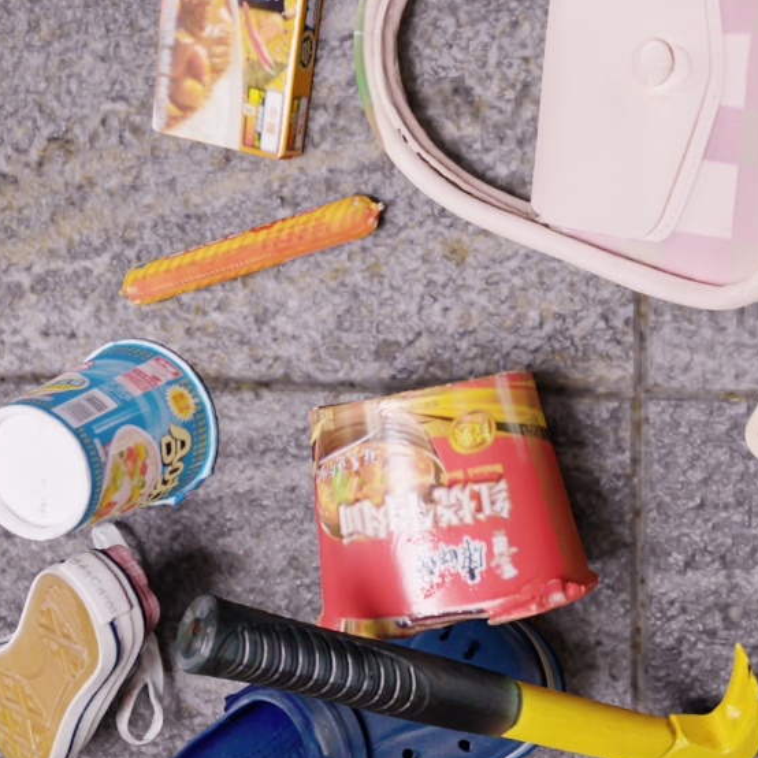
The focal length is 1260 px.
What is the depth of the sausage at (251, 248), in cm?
65.4
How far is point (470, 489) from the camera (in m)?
0.55
